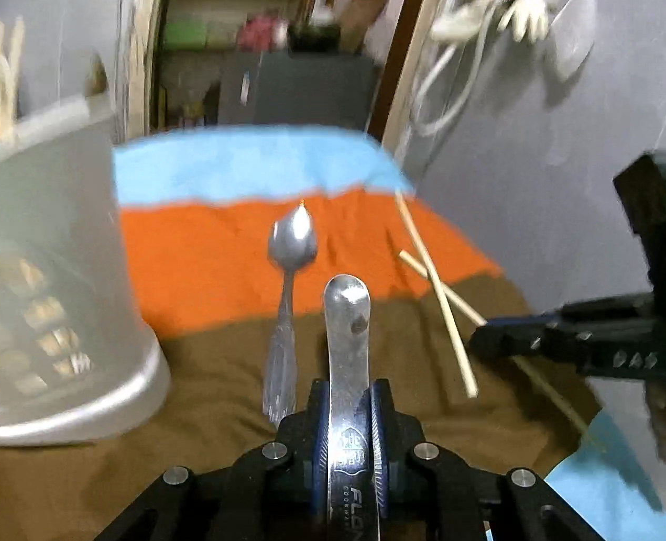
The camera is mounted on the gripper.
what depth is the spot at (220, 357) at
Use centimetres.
15.6
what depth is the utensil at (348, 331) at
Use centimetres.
13.1
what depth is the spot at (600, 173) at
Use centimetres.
49.0
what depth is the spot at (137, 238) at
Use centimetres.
21.5
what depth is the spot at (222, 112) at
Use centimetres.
129.2
